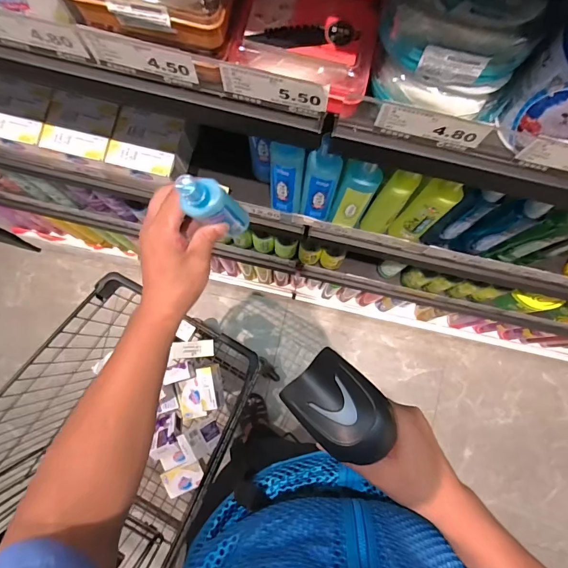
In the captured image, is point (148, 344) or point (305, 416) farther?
point (148, 344)

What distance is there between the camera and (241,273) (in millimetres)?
1201

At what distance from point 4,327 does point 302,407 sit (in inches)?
53.73

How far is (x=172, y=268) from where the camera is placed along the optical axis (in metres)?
0.39

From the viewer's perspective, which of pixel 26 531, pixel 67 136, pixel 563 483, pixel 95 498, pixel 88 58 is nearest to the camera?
pixel 26 531

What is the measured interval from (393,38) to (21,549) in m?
0.47

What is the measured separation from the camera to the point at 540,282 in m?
0.61

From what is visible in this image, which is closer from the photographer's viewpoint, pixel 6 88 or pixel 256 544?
pixel 256 544

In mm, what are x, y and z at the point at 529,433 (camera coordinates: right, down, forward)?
(845, 523, 1235)

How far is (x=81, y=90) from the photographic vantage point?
0.41 m

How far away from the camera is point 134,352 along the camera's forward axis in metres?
0.37

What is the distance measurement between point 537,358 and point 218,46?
140.7 cm

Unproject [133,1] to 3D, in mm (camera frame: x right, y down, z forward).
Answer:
(-105, -194, 294)

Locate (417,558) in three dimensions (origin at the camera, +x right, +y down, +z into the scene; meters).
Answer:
(0.110, 0.226, 0.283)

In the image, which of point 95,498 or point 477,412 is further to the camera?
point 477,412

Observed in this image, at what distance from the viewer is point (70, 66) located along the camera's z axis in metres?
0.37

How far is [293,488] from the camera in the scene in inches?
15.51

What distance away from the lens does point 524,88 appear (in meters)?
0.32

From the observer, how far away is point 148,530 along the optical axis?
2.687ft

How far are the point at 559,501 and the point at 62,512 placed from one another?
1.51 m

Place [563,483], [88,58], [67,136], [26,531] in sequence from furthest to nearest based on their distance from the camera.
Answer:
[563,483], [67,136], [88,58], [26,531]

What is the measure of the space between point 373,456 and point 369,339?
3.309 feet

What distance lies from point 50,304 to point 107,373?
1146 mm
